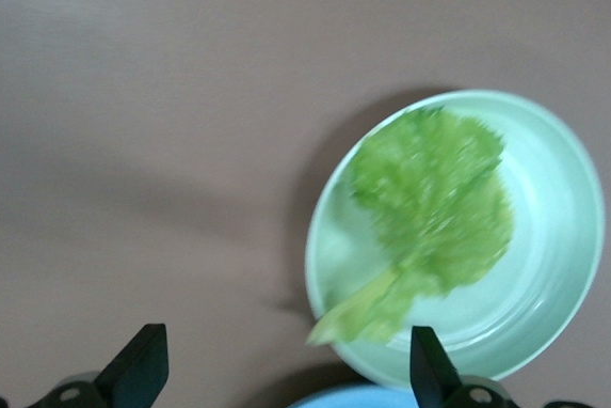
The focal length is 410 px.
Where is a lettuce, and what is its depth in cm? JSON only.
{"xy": [423, 174], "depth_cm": 25.1}
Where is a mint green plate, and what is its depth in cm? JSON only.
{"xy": [497, 322], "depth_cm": 29.5}
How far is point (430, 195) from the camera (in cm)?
25.5
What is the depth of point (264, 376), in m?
0.287
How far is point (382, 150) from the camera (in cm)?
24.3
